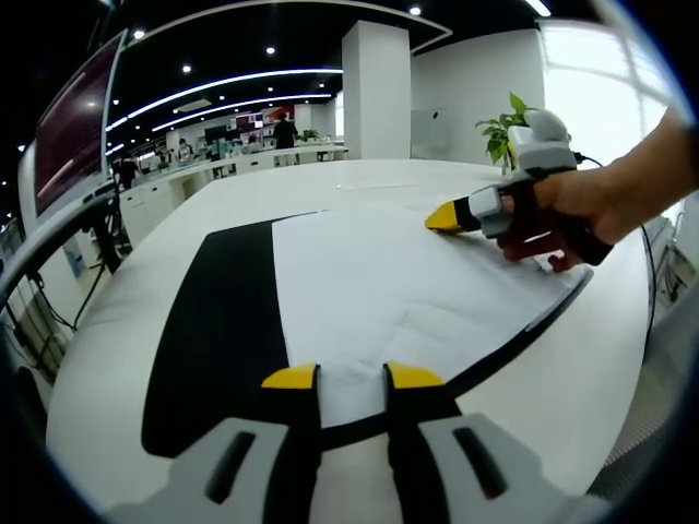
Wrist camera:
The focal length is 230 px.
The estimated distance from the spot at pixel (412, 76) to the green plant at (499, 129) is 366.1 centimetres.
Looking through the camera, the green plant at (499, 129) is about 66.0 centimetres away.
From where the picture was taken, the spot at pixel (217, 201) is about 49.6 centimetres away.
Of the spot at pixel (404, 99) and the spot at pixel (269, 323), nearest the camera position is the spot at pixel (269, 323).
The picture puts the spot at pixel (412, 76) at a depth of 300.8 centimetres.
